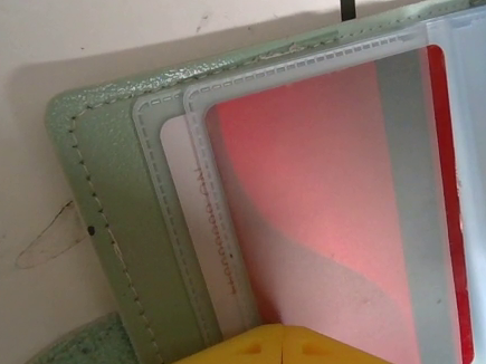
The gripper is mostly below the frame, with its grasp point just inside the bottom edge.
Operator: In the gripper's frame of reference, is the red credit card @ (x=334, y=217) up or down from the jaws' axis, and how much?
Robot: up 2.4 cm
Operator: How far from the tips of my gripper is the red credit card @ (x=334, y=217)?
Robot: 3.0 cm
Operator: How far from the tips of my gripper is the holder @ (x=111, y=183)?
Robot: 4.9 cm
